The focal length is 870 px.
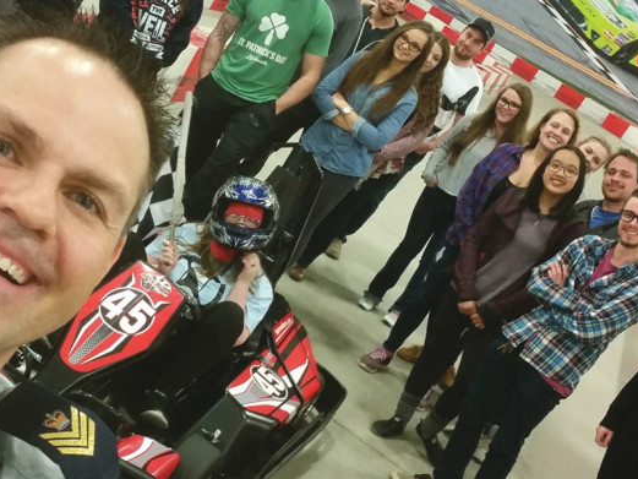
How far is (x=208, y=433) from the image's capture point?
9.10ft

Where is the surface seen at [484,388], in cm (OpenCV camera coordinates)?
(66, 60, 357)

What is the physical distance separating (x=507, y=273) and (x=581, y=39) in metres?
10.2

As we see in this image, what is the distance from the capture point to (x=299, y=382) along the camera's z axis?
10.5ft

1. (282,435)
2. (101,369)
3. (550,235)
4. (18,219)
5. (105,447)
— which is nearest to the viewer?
(18,219)

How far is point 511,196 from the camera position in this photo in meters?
3.92

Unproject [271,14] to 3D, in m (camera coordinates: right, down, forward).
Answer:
(-0.22, -1.00, 3.88)

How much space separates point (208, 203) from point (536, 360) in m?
1.66

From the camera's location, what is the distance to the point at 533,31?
42.3ft

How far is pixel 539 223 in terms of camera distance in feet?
12.5

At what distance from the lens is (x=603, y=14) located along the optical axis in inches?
505

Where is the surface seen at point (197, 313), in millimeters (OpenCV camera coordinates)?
(-416, 251, 2953)

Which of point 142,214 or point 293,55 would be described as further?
point 293,55

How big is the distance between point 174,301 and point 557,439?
110 inches

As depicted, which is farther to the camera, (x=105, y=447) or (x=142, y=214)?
(x=142, y=214)

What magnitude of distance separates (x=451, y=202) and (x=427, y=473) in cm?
157

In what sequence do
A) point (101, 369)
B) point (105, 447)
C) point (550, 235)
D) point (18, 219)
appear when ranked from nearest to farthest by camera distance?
point (18, 219) → point (105, 447) → point (101, 369) → point (550, 235)

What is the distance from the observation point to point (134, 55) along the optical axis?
1008 mm

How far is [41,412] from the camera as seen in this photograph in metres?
1.01

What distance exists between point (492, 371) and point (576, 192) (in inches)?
34.6

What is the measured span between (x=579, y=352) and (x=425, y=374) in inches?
31.3

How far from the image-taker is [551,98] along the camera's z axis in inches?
496

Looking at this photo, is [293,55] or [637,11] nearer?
[293,55]
